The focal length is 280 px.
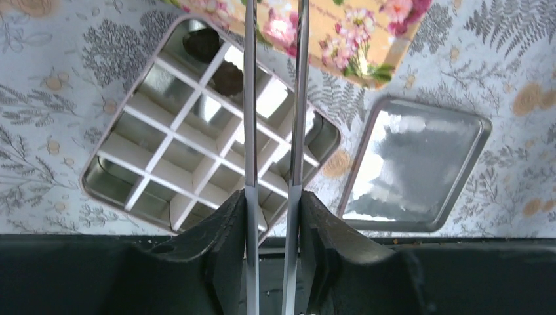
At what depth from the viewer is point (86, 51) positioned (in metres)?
0.248

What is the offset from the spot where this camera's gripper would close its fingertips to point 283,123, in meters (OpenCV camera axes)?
(0.007, -0.058, 0.145)

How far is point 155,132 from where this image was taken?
0.287 metres

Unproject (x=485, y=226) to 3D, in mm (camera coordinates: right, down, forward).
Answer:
(358, 114, 485)

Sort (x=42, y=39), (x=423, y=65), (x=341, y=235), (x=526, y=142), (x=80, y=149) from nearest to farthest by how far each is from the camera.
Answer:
(x=341, y=235)
(x=42, y=39)
(x=80, y=149)
(x=423, y=65)
(x=526, y=142)

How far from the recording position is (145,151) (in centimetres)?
28.2

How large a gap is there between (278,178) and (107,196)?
170 mm

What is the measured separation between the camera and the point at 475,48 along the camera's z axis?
1.114ft

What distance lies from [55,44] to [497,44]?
0.476 metres

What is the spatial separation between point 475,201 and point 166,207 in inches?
18.28

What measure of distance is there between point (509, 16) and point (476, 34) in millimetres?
44

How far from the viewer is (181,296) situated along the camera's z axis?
0.035m

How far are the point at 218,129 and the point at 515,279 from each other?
28.4 centimetres

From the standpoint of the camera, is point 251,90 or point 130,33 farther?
point 130,33

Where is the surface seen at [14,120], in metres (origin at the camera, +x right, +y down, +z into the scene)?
(-0.243, -0.037, 0.256)

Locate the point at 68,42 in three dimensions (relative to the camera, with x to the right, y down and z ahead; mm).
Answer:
(-183, -103, 242)

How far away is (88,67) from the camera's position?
253 millimetres

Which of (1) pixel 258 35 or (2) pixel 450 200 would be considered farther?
(2) pixel 450 200

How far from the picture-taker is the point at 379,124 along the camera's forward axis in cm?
34.9

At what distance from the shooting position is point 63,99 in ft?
0.848

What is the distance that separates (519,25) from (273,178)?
1.157ft

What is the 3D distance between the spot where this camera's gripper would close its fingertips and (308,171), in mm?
155

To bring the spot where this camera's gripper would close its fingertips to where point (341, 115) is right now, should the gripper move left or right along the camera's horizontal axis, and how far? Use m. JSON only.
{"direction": "right", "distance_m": 0.075}

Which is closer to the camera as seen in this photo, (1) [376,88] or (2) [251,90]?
(2) [251,90]

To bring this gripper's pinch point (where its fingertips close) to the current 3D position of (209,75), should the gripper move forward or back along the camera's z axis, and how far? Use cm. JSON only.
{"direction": "forward", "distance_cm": 8.1}

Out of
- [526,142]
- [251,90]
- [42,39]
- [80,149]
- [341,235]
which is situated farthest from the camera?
[526,142]

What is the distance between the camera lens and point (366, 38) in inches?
11.75
